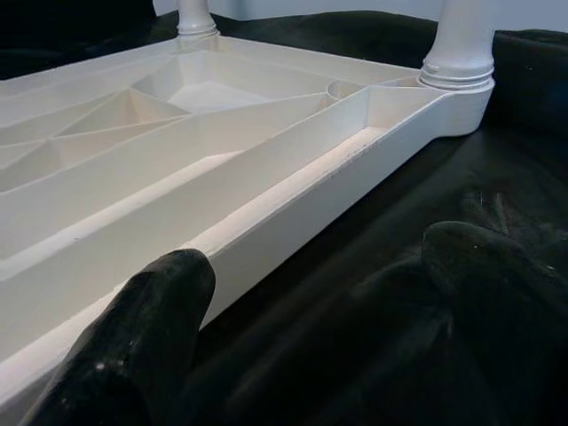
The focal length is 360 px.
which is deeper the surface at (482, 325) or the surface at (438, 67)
The surface at (438, 67).
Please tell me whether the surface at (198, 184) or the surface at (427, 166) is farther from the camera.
The surface at (427, 166).
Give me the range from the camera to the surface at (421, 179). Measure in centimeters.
Approximately 24.0 cm.
